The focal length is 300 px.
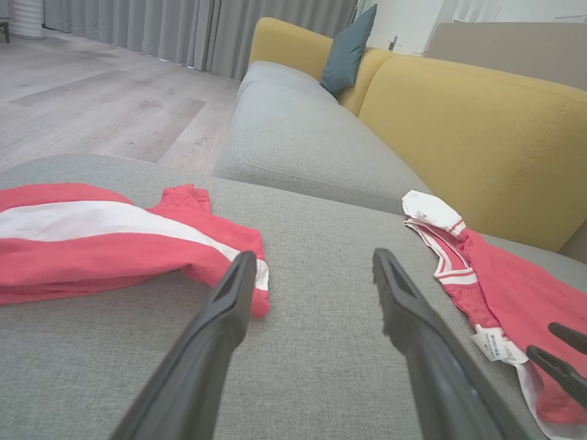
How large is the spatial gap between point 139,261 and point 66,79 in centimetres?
222.3

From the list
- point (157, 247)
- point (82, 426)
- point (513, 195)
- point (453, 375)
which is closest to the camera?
point (453, 375)

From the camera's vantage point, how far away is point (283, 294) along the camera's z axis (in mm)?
259

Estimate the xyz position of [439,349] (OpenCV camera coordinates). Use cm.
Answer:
(3.3, 2.9, 6.3)

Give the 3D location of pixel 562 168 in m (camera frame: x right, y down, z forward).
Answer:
(0.579, -0.113, 0.596)

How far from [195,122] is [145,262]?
5.836 feet

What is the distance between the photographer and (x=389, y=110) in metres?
1.252

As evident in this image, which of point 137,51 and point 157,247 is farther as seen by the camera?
point 137,51

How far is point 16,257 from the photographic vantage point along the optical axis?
0.648 ft

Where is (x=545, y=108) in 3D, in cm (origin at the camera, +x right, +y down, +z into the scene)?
(52.7, -23.6, 58.7)

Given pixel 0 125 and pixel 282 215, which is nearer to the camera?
pixel 282 215

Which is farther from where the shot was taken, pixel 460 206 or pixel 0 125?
pixel 0 125

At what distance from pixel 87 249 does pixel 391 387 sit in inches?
9.17

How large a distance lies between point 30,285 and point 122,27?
12.673ft

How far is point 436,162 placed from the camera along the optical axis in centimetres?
86.3

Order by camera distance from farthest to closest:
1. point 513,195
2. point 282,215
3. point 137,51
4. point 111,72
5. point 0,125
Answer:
point 137,51
point 111,72
point 0,125
point 513,195
point 282,215

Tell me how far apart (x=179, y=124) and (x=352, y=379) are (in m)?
1.740

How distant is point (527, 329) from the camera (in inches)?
10.85

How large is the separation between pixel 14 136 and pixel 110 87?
97.4 centimetres

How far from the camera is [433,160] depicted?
0.876 meters

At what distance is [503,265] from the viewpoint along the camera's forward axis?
39.4 centimetres

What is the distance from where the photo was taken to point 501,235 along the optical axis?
0.679 metres

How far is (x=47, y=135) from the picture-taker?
46.67 inches
